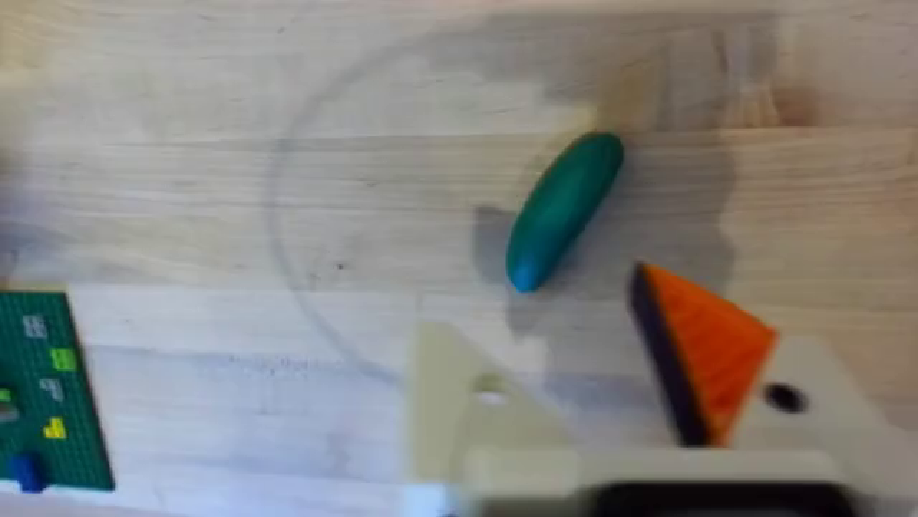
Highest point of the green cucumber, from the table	3.3 cm.
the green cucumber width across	3.2 cm.
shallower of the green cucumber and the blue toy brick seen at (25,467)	The green cucumber.
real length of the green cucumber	8.9 cm.
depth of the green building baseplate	40.9 cm.
